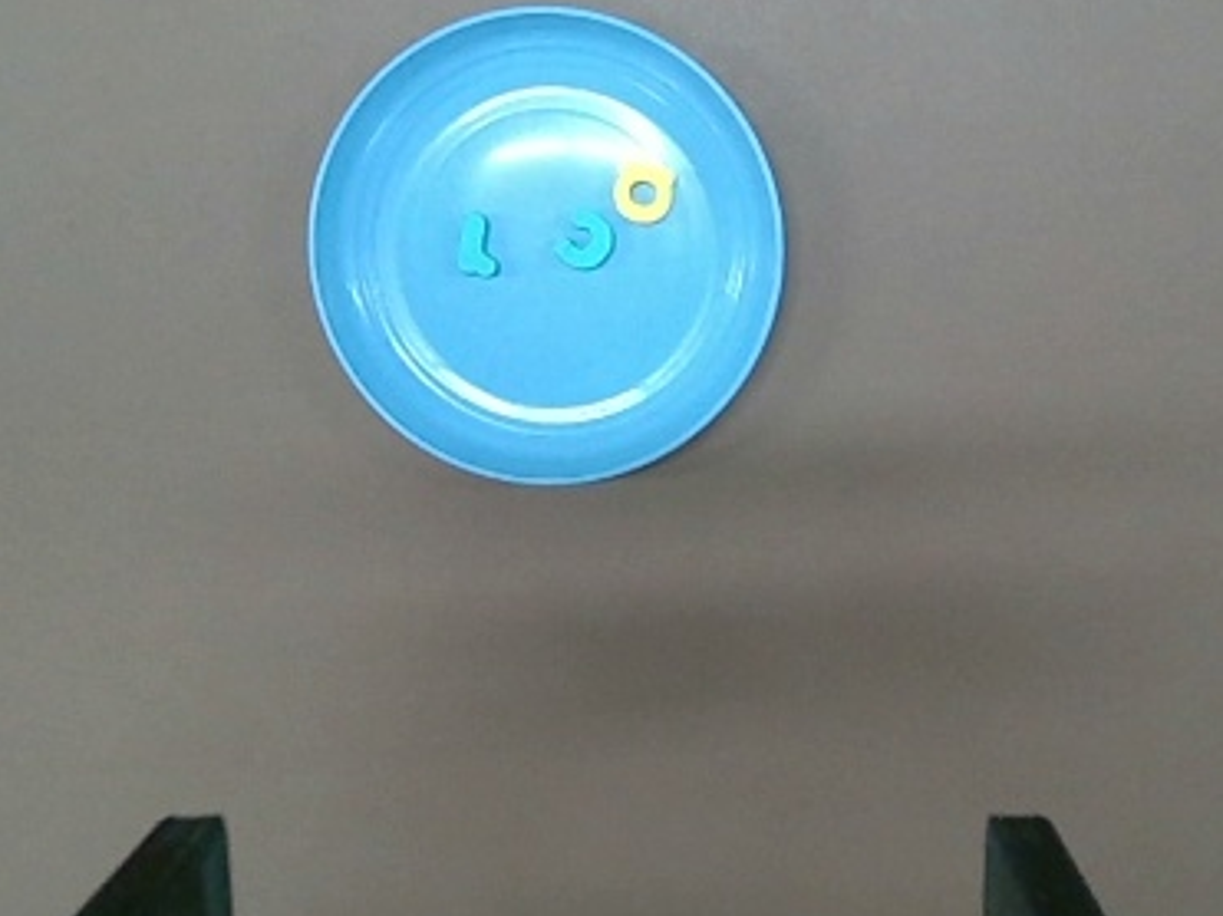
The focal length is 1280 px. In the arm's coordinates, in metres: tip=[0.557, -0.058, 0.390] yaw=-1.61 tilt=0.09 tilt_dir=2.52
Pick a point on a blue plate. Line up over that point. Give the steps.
Blue plate: at (545, 229)
Spot straight below the gripper: (713, 360)
Gap right in the image ≈ -0.072 m
Gap up in the image ≈ 0.055 m
Image right, in the arm's axes = (cos(yaw), sin(yaw)) = (cos(-1.61), sin(-1.61)) = (-0.039, -0.999)
Image up, in the arm's axes = (-sin(yaw), cos(yaw)) = (0.999, -0.039)
Move = gap right * image right + gap up * image up = -0.072 * (-0.039, -0.999) + 0.055 * (0.999, -0.039) = (0.058, 0.070) m
Goal = tip + move = (0.557, -0.058) + (0.058, 0.070) = (0.615, 0.012) m
Length of the move = sqrt(0.058^2 + 0.070^2) = 0.091 m
Lined up to begin with (within 0.02 m)? 0.091 >= 0.02, so no
